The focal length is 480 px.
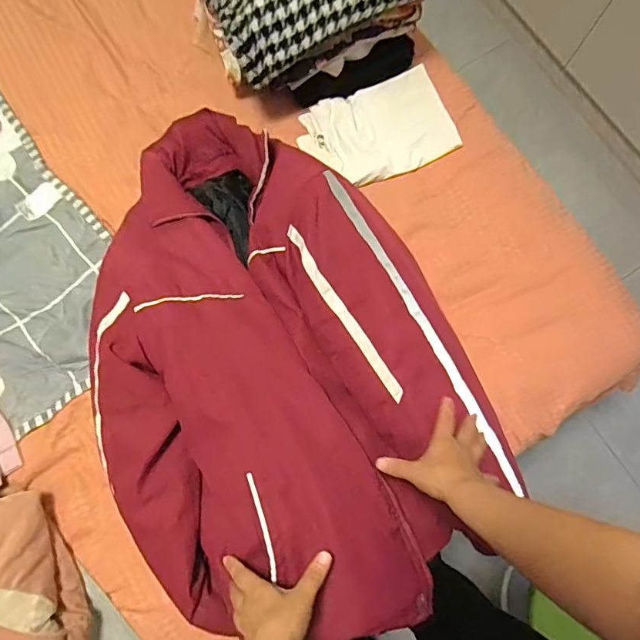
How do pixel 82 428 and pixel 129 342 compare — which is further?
pixel 82 428

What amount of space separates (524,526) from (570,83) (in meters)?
1.543

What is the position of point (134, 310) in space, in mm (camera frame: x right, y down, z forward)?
(-249, -12, 647)

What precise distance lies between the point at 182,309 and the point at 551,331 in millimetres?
597

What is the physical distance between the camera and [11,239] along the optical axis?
0.796m

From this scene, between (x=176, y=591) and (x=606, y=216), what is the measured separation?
160.3 centimetres

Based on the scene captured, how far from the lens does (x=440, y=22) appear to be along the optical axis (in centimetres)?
161.4

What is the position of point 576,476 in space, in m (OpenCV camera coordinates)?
(0.672, 0.410, 1.248)

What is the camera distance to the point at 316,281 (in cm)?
67.2

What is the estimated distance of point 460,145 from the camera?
0.867 m

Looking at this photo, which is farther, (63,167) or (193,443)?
(63,167)

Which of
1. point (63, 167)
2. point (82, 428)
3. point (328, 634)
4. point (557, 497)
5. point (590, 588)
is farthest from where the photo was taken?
point (557, 497)

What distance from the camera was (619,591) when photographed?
0.338m

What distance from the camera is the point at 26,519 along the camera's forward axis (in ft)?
2.144

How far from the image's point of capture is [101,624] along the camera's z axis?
669 mm

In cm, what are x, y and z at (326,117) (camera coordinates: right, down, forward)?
(1.1, -36.0, 85.7)

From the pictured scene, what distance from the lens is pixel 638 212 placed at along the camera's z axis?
58.51 inches

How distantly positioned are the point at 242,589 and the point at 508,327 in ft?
1.830

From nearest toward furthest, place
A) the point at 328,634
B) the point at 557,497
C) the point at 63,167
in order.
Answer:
the point at 328,634 < the point at 63,167 < the point at 557,497

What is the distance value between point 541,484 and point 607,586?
0.985 m

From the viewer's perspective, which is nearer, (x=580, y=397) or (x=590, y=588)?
(x=590, y=588)

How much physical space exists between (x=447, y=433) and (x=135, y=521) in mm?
414

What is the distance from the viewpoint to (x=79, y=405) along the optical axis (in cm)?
74.3
